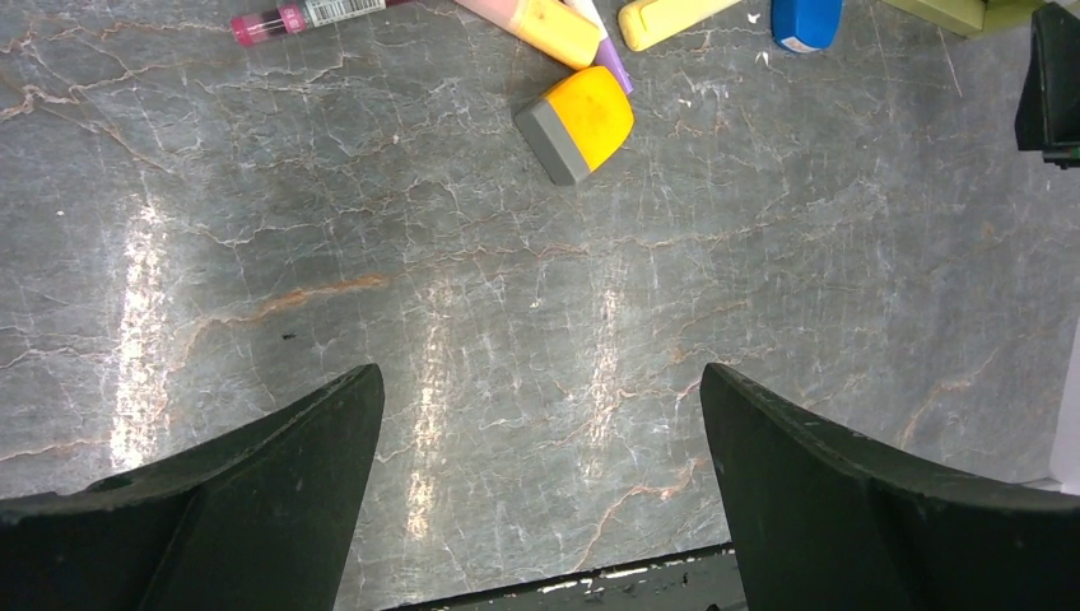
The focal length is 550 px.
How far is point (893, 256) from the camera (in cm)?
44.7
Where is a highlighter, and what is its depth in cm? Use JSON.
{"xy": [553, 38], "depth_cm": 26.0}
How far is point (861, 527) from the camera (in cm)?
7.4
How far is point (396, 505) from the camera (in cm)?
27.1
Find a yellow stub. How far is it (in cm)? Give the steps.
Pixel: (586, 98)
Opposite edges: (572, 75), (618, 148)
Span in the image = √((618 - 572)² + (148 - 75)²) = 86 px
Actual span ≈ 4.2 cm
Distance = focal length · actual span / span in the image = 550 · 4.2 / 86 = 26.9 cm
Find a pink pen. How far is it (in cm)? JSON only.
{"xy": [275, 28], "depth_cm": 21.1}
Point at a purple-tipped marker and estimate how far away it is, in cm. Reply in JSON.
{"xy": [605, 60], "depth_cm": 28.4}
